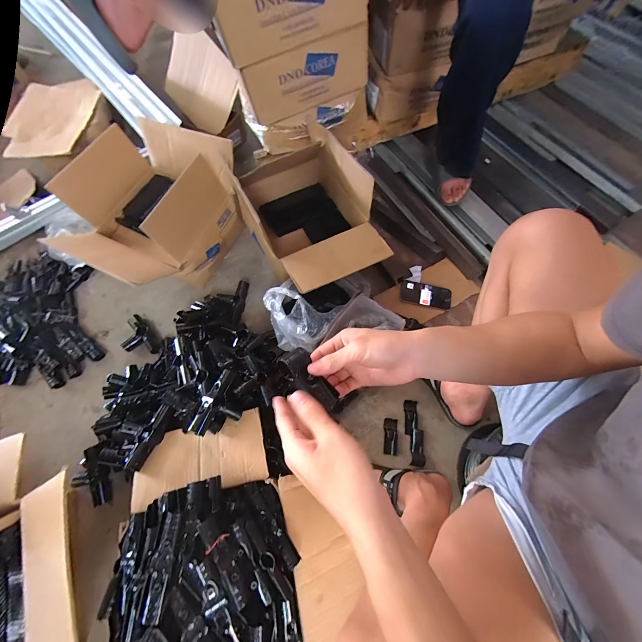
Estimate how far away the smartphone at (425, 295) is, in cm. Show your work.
Edges: (400, 290), (451, 301)
Real span parallel to the image plane ≈ 15.4 cm
Span in the image = √((451 − 400)² + (301 − 290)²) = 52 px
Focal length ≈ 280 px
Depth = focal length × real span / span in the image = 280 × 15.4 / 52 = 82.9 cm
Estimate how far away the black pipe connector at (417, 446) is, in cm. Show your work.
Edges: (416, 429), (418, 468)
Real span parallel to the image plane ≈ 9.3 cm
Span in the image = √((418 − 416)² + (468 − 429)²) = 39 px
Depth = focal length × real span / span in the image = 280 × 9.3 / 39 = 66.8 cm
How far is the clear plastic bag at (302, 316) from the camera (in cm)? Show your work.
Edges: (262, 299), (327, 329)
Real span parallel to the image plane ≈ 18.7 cm
Span in the image = √((327 − 262)² + (329 − 299)²) = 72 px
Depth = focal length × real span / span in the image = 280 × 18.7 / 72 = 72.7 cm
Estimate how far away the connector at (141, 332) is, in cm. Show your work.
Edges: (121, 344), (162, 344)
Real span parallel to the image plane ≈ 11.5 cm
Span in the image = 162 − 121 = 41 px
Depth = focal length × real span / span in the image = 280 × 11.5 / 41 = 78.5 cm
